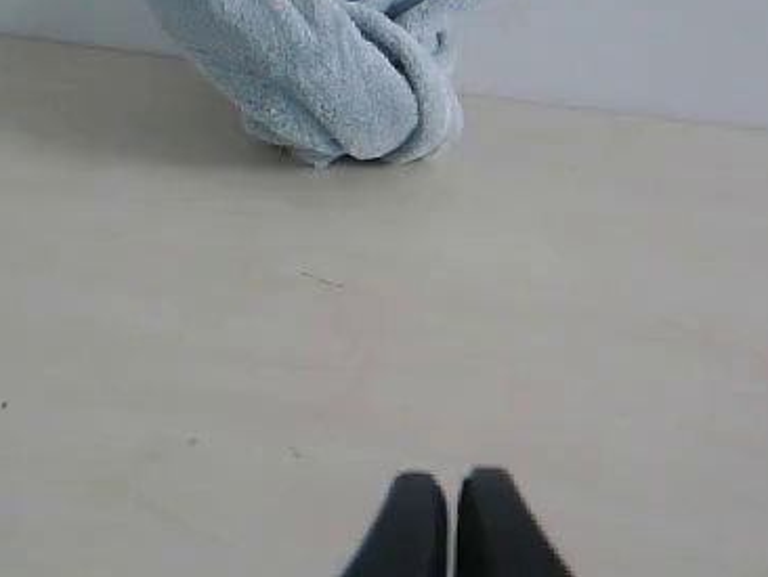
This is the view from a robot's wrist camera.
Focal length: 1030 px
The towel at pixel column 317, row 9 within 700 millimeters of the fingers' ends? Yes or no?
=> Yes
